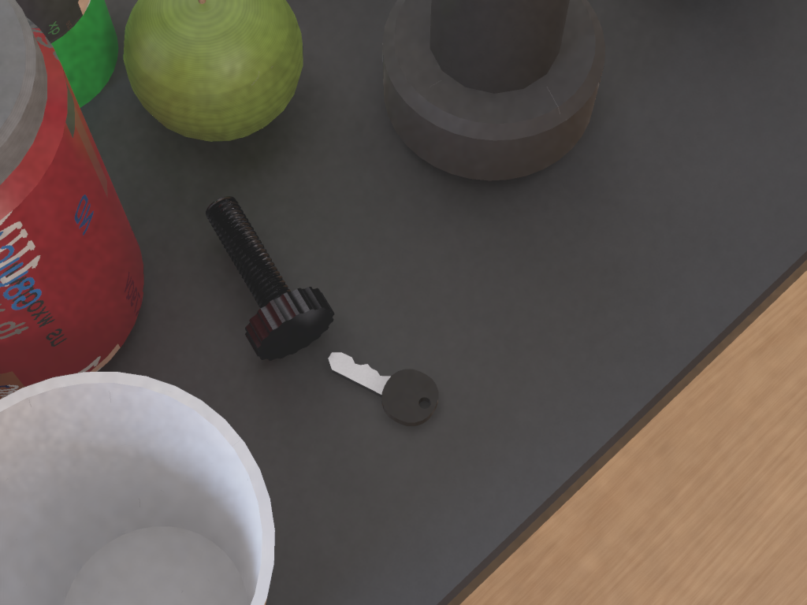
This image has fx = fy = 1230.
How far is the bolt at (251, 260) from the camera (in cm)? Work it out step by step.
Actual size ≈ 5.8 cm
Endpoints: (215, 200), (303, 347)
Size in pixels = √((303 − 215)² + (347 − 200)²) = 171 px
Depth = focal length × actual size ÷ size in pixels = 1230 × 5.8 ÷ 171 = 41.7 cm
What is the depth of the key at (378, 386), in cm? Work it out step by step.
Actual size ≈ 3.7 cm
Endpoints: (332, 371), (436, 406)
Size in pixels = √((436 − 332)² + (406 − 371)²) = 110 px
Depth = focal length × actual size ÷ size in pixels = 1230 × 3.7 ÷ 110 = 41.4 cm
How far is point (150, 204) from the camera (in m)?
0.44
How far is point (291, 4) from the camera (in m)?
0.48
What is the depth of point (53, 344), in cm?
37.4
